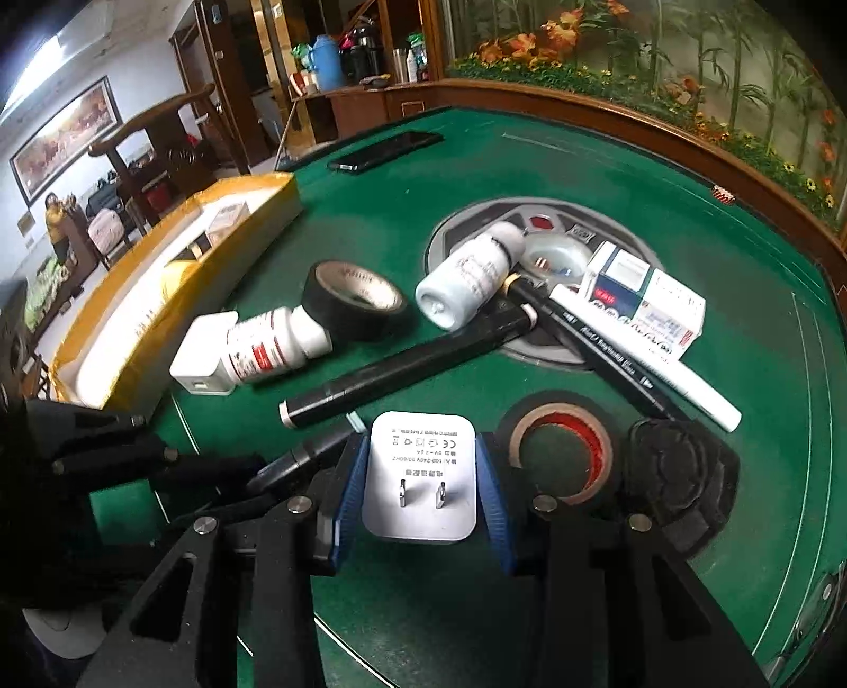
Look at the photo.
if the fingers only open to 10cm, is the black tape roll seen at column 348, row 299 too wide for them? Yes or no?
no
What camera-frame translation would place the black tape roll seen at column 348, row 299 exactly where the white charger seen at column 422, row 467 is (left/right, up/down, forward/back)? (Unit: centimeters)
3.6 right, 6.8 down and 4.2 back
